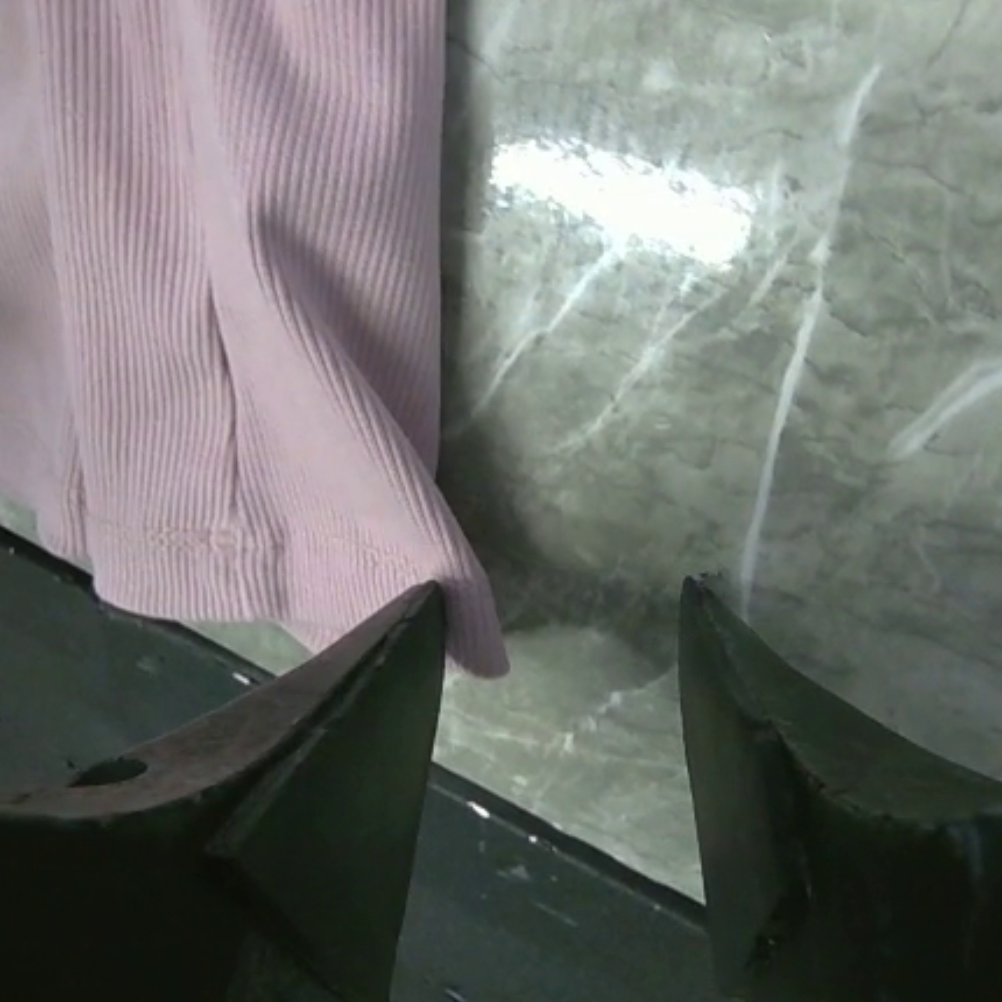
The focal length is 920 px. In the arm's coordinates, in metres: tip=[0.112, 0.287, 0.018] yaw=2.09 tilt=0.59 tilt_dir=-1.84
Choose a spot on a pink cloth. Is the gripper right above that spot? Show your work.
Pink cloth: at (136, 168)
Going straight down, the gripper lands at: (587, 578)
Offset right in the picture: about -0.072 m
Offset up in the picture: about 0.065 m
Picture right, in the arm's axes = (cos(yaw), sin(yaw)) = (cos(2.09), sin(2.09)) = (-0.496, 0.868)
Picture up, in the arm's axes = (-sin(yaw), cos(yaw)) = (-0.868, -0.496)
Move = offset right * picture right + offset up * picture up = -0.072 * (-0.496, 0.868) + 0.065 * (-0.868, -0.496) = (-0.021, -0.095) m
New position = tip + move = (0.112, 0.287) + (-0.021, -0.095) = (0.091, 0.192) m
Distance to move = sqrt((-0.021)^2 + (-0.095)^2) = 0.097 m
Lined up (within 0.02 m)? 0.097 >= 0.02, so no
